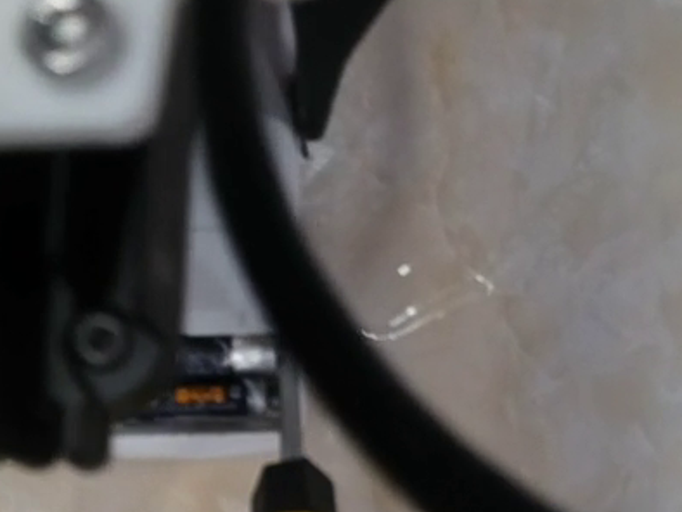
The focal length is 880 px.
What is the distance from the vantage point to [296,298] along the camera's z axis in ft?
0.17

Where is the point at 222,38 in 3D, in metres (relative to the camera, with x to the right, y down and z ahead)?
(-0.008, -0.015, 0.060)

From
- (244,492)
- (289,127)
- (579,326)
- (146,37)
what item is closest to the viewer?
(146,37)

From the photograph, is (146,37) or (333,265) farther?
(333,265)

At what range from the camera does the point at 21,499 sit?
19.1 cm

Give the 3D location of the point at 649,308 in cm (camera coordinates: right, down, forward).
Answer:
(8.6, 1.5, 24.0)

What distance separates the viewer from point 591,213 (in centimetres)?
23.4

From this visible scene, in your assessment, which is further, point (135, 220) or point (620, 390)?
point (620, 390)

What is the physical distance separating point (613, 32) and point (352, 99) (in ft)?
0.26

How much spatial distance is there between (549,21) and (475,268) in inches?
2.73

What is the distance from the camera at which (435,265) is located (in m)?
0.22

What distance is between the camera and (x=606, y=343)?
0.775 feet

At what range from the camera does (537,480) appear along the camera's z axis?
0.757 feet

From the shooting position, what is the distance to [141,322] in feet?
0.21

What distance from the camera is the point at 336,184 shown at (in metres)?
0.21

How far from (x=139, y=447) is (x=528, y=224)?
0.11 metres

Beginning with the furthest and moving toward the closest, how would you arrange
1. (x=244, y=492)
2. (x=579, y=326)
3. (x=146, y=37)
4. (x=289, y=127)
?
1. (x=579, y=326)
2. (x=244, y=492)
3. (x=289, y=127)
4. (x=146, y=37)

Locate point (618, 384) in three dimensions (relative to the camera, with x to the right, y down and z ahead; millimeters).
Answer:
(77, 35, 238)

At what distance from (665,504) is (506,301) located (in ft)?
0.27

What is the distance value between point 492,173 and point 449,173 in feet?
0.04

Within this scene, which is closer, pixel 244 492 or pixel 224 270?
pixel 224 270

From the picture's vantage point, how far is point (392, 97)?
0.22 metres

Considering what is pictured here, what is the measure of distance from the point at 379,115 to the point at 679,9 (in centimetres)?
9.9
